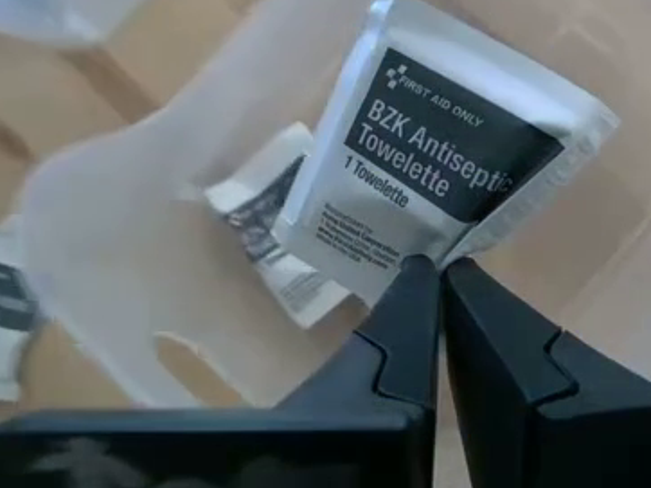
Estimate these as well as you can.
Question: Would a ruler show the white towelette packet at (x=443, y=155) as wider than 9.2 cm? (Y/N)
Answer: N

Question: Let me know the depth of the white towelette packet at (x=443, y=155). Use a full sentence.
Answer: The white towelette packet at (x=443, y=155) lies at roughly 10.5 cm from the camera.

